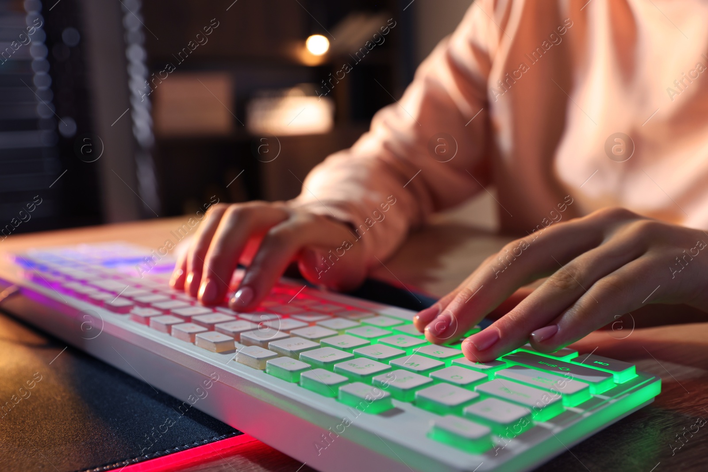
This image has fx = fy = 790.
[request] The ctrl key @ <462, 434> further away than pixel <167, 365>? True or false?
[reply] False
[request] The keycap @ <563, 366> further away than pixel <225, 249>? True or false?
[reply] False
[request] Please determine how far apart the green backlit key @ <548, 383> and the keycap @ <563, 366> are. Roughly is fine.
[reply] Somewhere around 2 centimetres.
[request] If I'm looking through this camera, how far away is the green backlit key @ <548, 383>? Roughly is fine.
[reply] 25 centimetres or so.
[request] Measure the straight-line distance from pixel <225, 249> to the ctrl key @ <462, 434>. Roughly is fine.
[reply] The distance is about 21 centimetres.
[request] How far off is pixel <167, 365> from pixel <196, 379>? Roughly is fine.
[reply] About 2 centimetres apart.
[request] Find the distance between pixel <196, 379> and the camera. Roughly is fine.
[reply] Somewhere near 28 centimetres.
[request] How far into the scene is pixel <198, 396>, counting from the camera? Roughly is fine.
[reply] It's about 28 centimetres away.
